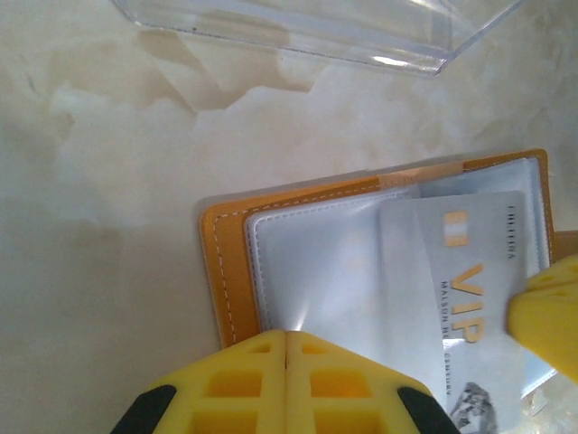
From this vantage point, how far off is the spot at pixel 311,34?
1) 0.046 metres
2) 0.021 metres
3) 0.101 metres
3) 0.101 metres

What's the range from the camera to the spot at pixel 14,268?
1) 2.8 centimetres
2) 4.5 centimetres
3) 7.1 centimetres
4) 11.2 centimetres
3) 7.1 centimetres

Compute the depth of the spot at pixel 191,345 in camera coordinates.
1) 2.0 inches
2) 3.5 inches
2) 3.5 inches

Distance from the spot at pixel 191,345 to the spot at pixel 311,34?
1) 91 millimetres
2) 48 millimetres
1) 91 millimetres

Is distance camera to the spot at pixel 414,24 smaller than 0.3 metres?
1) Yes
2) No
1) Yes

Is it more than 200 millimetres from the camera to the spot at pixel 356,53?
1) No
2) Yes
1) No

